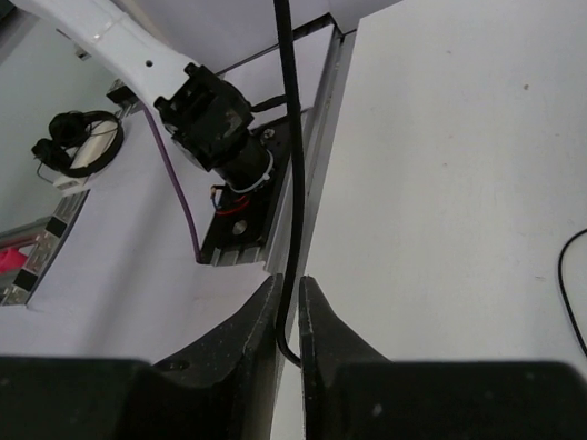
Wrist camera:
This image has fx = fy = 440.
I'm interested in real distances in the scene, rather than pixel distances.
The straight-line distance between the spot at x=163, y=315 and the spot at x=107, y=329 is 4.1 in.
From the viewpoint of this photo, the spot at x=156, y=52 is 17.1 in away.
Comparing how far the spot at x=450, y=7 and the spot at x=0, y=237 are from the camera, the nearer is the spot at x=450, y=7.
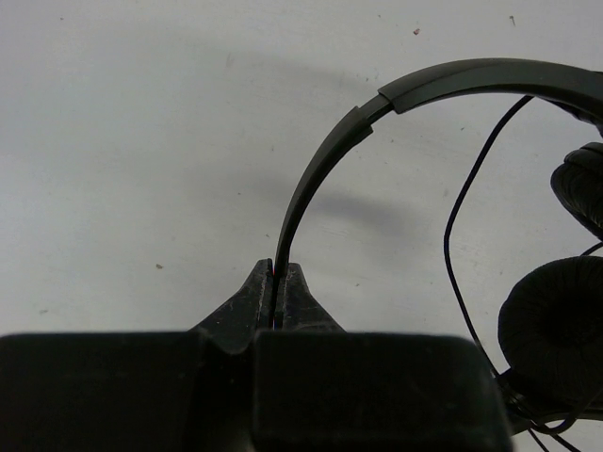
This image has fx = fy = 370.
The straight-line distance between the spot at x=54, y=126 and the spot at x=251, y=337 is 15.0 in.
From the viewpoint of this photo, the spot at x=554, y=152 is 13.4 in away.
